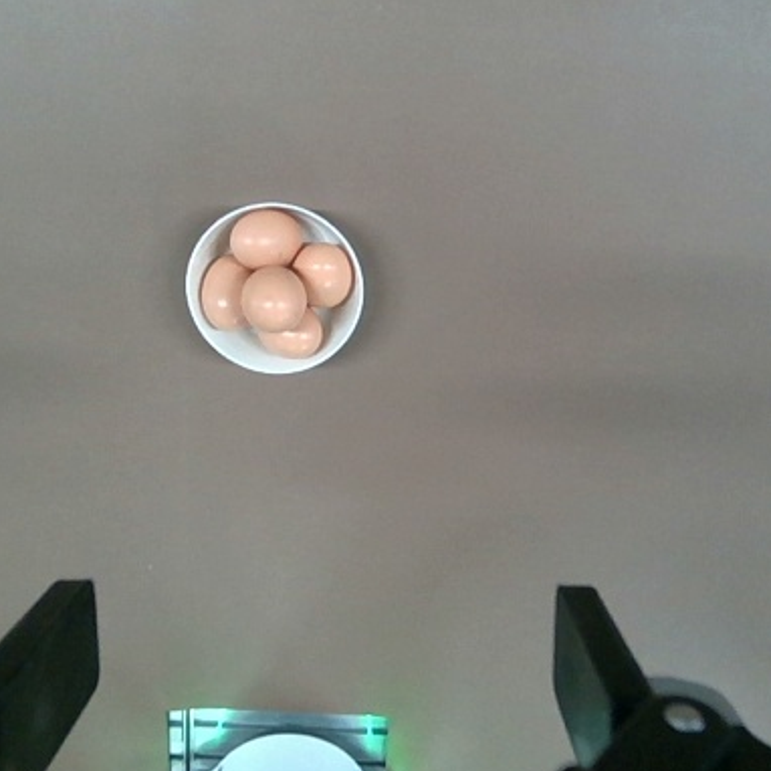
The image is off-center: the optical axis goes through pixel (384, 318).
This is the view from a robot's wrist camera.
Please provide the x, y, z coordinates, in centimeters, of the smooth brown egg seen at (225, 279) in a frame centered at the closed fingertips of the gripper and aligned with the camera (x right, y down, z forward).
(-9.8, -8.6, 36.9)
